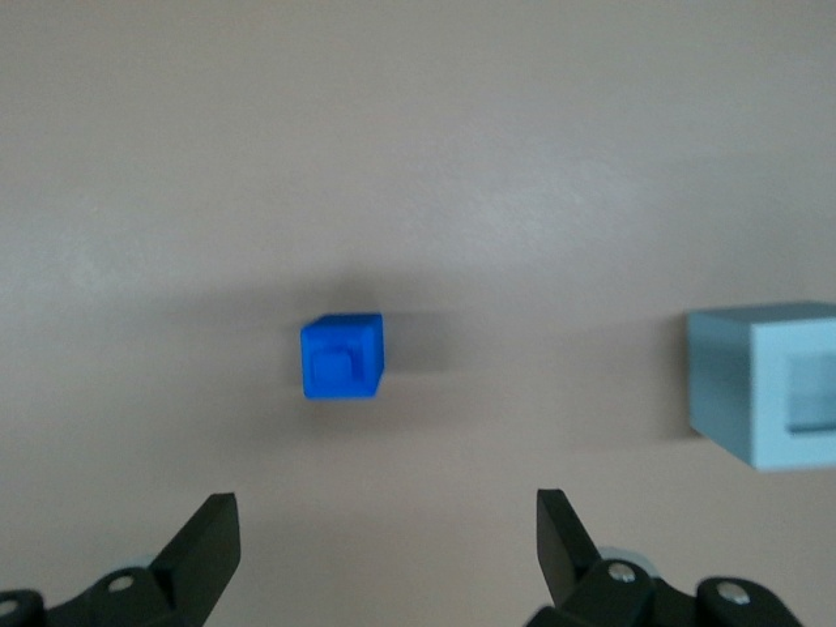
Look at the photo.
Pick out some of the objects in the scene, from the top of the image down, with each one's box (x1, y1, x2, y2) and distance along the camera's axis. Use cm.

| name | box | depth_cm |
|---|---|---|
| blue cube | [687, 302, 836, 470] | 29.6 |
| blue cube | [300, 314, 384, 400] | 30.7 |

